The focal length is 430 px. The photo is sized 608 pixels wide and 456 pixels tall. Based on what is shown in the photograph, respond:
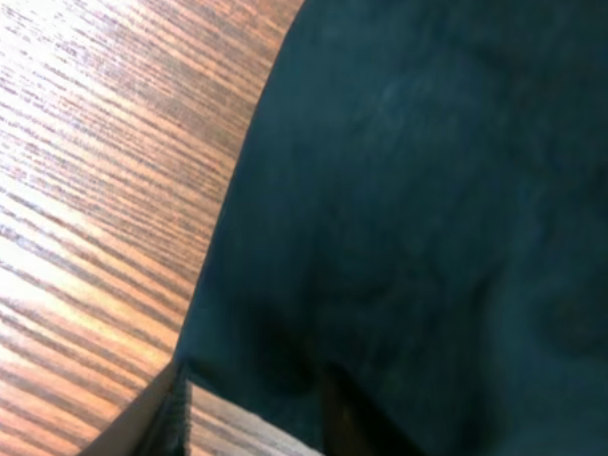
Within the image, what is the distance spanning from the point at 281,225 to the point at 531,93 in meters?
0.078

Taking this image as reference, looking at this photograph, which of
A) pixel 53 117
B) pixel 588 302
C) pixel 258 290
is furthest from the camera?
pixel 588 302

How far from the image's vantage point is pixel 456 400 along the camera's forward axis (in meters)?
0.145

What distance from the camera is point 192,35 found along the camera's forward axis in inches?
4.17

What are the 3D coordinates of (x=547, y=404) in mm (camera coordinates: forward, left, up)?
(151, -80, -59)

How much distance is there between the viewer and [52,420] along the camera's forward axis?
4.72 inches

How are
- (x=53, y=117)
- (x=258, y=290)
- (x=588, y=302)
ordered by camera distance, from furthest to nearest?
(x=588, y=302) > (x=258, y=290) > (x=53, y=117)

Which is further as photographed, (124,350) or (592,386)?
(592,386)

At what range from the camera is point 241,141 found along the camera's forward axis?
0.115 meters

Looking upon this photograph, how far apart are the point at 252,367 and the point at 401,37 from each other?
0.100 metres

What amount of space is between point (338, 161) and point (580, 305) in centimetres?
9.2

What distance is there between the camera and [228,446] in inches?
5.33

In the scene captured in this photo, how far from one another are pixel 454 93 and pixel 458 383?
0.295ft

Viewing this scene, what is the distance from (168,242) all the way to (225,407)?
5.5 centimetres

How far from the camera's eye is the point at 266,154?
0.116 meters

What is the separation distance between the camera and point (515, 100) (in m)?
0.126

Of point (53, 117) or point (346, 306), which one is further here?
point (346, 306)

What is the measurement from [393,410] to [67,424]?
101 mm

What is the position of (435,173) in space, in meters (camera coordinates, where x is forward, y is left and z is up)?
(0.126, -0.037, 0.015)

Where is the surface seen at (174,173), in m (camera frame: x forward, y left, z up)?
(0.113, 0.035, 0.015)

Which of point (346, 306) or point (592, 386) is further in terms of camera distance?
point (592, 386)

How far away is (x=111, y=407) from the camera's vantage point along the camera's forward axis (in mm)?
123

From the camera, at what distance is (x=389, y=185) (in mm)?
124
